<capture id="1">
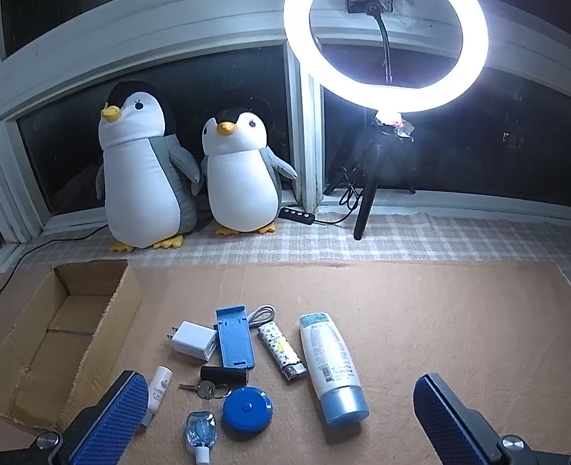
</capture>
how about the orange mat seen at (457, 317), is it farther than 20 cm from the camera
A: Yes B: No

A: Yes

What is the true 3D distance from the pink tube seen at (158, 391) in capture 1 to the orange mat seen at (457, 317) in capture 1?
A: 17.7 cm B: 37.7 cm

B: 37.7 cm

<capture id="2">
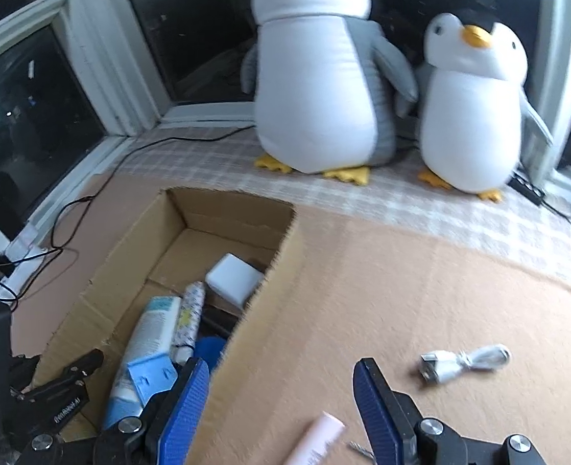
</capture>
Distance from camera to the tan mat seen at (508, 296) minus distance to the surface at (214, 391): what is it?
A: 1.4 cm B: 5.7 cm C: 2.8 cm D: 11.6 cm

B: 5.7 cm

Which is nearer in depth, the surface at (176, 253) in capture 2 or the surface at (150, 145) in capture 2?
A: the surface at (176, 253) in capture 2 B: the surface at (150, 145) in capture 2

A: the surface at (176, 253) in capture 2

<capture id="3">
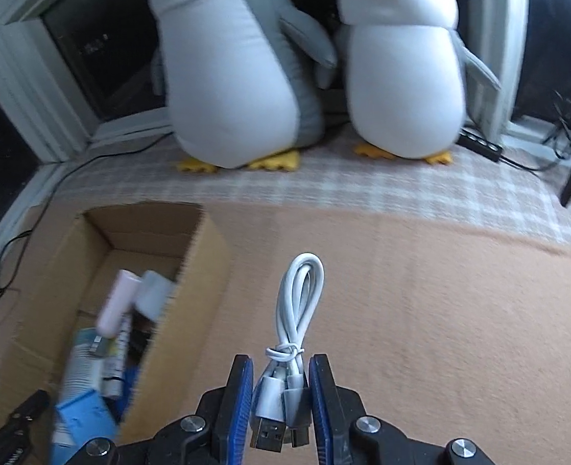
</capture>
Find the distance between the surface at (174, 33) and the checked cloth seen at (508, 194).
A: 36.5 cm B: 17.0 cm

A: 36.5 cm

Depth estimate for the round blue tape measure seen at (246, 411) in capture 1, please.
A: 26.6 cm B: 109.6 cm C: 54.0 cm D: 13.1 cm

A: 26.6 cm

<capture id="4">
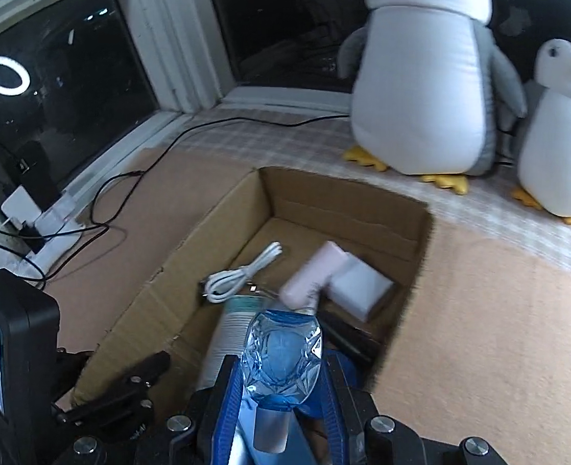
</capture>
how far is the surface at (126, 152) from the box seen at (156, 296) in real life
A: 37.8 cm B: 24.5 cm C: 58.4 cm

A: 37.8 cm

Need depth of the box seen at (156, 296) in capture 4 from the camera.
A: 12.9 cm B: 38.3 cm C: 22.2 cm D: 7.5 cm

C: 22.2 cm

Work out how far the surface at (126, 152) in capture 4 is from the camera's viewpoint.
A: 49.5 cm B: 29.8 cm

A: 49.5 cm

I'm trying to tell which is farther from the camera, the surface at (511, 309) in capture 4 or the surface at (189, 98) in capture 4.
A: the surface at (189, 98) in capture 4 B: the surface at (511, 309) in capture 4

A: the surface at (189, 98) in capture 4

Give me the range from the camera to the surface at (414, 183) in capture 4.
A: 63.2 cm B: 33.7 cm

B: 33.7 cm

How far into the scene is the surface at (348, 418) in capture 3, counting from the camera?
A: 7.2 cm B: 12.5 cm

A: 7.2 cm

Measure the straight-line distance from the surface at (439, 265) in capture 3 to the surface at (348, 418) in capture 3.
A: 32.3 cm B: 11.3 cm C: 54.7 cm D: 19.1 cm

D: 19.1 cm

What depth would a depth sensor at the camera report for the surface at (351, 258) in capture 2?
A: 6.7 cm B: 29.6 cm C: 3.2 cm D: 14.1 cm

B: 29.6 cm

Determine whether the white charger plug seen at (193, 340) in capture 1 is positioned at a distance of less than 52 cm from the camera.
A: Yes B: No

A: Yes

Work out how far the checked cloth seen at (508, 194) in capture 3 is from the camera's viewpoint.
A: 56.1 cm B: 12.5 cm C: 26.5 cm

C: 26.5 cm

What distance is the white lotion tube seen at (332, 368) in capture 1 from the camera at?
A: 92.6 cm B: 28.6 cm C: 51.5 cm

B: 28.6 cm

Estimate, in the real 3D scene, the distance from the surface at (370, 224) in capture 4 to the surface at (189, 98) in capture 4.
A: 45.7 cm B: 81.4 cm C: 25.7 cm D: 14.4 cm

A: 45.7 cm

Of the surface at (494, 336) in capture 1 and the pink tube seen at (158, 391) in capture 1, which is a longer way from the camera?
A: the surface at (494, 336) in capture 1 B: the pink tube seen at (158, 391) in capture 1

A: the surface at (494, 336) in capture 1

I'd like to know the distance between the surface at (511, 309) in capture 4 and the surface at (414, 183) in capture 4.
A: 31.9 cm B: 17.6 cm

B: 17.6 cm

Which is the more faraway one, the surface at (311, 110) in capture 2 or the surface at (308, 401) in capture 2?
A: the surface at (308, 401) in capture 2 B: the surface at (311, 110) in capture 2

B: the surface at (311, 110) in capture 2

